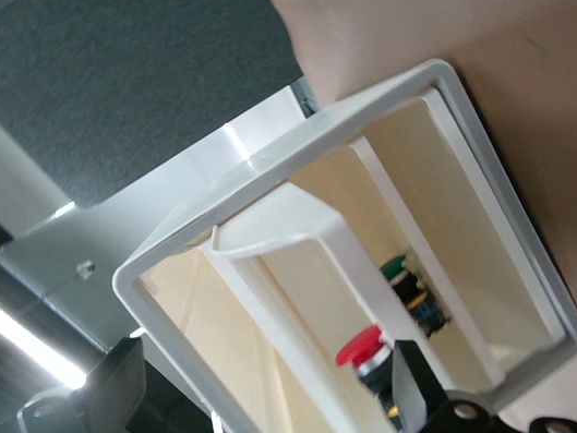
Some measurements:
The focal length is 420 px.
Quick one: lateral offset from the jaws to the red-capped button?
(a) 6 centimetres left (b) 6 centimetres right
b
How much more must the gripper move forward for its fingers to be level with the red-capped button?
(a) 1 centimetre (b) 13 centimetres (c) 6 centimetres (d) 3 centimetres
b
